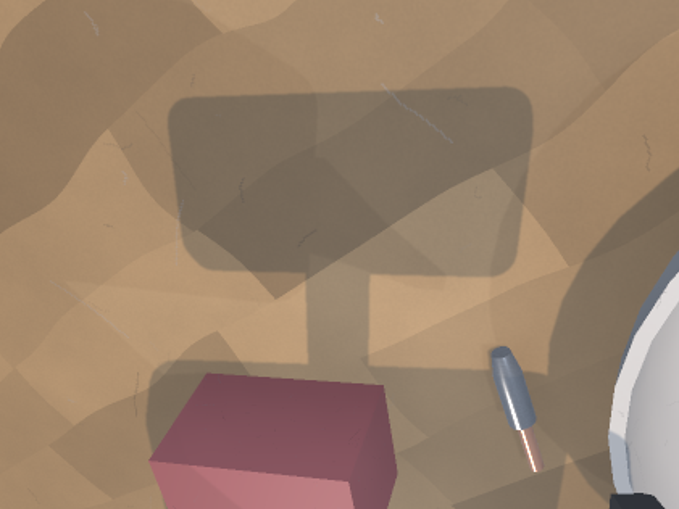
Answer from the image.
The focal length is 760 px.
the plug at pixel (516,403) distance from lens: 18.9 cm.
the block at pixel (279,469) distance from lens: 18.8 cm.
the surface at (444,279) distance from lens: 18.5 cm.
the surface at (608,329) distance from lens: 17.9 cm.
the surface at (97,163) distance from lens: 19.7 cm.
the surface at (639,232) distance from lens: 16.4 cm.
